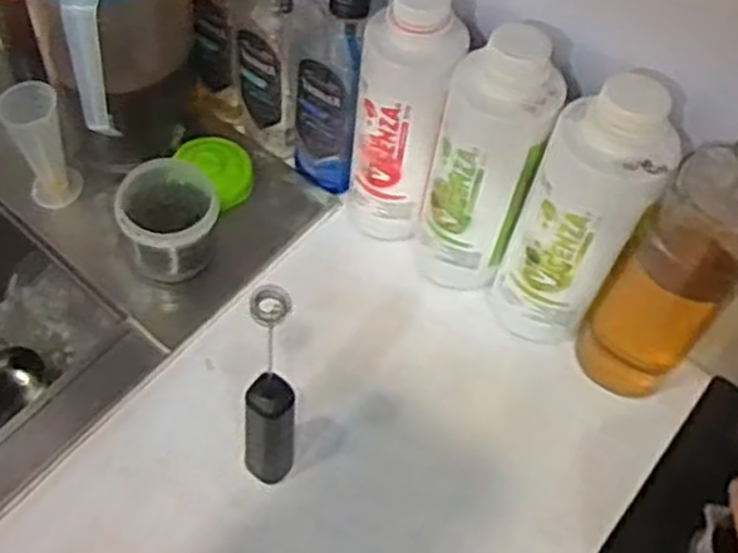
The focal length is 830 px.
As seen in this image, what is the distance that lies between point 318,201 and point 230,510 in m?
0.30

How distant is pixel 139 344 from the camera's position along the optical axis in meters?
0.70

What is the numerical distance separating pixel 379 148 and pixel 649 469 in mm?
317

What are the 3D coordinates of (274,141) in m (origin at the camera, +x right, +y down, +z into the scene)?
(-0.097, -0.138, 0.833)

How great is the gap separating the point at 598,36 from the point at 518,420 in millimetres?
309

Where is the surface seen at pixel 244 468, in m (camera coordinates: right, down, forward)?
(-0.102, 0.147, 0.672)

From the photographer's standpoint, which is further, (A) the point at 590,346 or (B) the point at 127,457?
(A) the point at 590,346

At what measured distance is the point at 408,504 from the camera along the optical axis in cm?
67.1

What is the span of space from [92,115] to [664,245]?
0.44 meters

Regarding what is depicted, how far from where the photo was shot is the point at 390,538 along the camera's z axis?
65.8 cm

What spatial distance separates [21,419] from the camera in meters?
0.66

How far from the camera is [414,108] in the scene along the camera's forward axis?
2.146ft

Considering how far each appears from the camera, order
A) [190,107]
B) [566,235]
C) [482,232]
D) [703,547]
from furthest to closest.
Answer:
1. [190,107]
2. [482,232]
3. [566,235]
4. [703,547]

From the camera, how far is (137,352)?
702mm

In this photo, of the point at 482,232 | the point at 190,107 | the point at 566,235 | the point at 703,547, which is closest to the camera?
the point at 703,547

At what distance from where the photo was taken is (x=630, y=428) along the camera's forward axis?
738mm

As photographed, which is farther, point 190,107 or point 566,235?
point 190,107

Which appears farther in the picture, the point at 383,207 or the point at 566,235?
the point at 383,207

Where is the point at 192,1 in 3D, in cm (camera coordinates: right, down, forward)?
(-16.1, -25.4, 72.7)

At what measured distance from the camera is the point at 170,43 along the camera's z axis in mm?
719

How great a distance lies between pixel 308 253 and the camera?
2.563 feet

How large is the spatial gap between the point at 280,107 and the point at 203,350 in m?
0.24

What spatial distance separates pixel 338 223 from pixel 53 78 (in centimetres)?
30.3
